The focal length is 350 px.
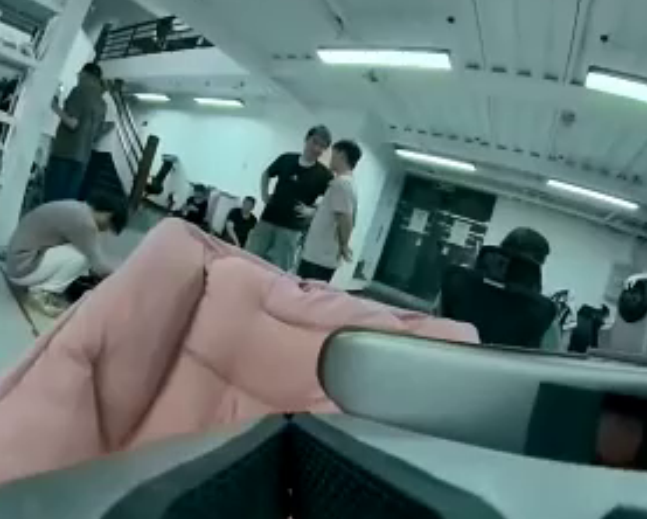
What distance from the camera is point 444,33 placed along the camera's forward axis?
8.782ft

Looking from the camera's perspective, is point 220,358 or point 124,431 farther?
point 220,358

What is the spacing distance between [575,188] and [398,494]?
529.6 centimetres

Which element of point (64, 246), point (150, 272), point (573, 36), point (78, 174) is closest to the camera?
point (150, 272)

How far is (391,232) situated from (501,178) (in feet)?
5.68

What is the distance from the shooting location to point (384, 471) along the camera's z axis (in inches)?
3.00

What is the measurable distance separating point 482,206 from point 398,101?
1.92 meters

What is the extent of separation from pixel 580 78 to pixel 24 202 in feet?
16.01

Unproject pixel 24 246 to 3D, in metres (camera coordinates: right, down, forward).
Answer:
(-1.621, -0.055, 1.530)

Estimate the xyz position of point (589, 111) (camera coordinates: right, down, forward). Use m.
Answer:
(2.620, -1.390, 2.902)

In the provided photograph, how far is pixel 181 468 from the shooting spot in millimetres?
71

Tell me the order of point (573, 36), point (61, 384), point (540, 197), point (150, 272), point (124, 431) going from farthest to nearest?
point (540, 197)
point (573, 36)
point (150, 272)
point (124, 431)
point (61, 384)

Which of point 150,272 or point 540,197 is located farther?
point 540,197

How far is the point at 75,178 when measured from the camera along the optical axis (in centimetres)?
245.5

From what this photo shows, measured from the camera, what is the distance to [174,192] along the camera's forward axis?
4.84m

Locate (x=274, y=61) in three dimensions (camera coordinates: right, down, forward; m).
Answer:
(-0.581, -2.518, 4.079)

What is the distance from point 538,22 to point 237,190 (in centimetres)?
379.5

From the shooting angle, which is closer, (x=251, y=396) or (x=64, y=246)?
(x=251, y=396)

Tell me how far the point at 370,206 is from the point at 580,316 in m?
3.40

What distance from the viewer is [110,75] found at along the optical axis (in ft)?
16.95

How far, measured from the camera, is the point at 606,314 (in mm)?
4001

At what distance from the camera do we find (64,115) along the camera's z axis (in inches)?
87.46

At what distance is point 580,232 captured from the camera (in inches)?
182.46
